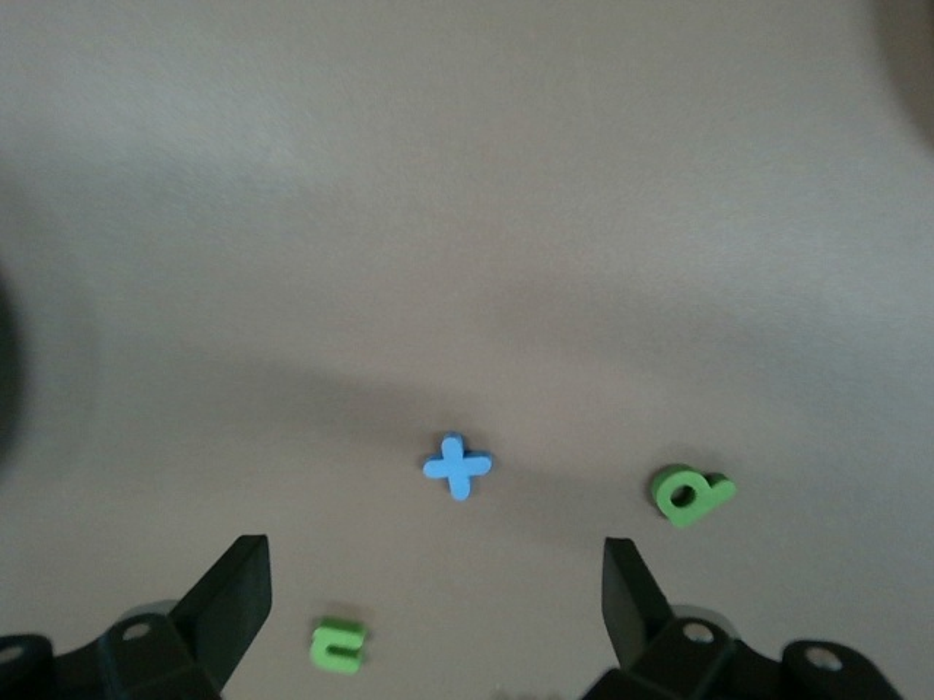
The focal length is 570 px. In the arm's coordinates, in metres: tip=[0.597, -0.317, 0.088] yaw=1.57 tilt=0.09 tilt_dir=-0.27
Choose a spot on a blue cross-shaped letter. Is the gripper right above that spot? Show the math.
Blue cross-shaped letter: at (456, 465)
Spot straight below the gripper: (453, 460)
Offset right in the image ≈ 0.001 m
Offset up in the image ≈ -0.003 m
Image right, in the arm's axes = (cos(yaw), sin(yaw)) = (cos(1.57), sin(1.57)) = (0.001, 1.000)
Image up, in the arm's axes = (-sin(yaw), cos(yaw)) = (-1.000, 0.001)
Move = offset right * image right + offset up * image up = 0.001 * (0.001, 1.000) + (-0.003) * (-1.000, 0.001) = (0.003, 0.001) m
New position = tip + move = (0.597, -0.317) + (0.003, 0.001) = (0.600, -0.316) m
Distance to move = sqrt(0.003^2 + 0.001^2) = 0.003 m
Lined up (within 0.02 m)? 0.003 < 0.02, so yes
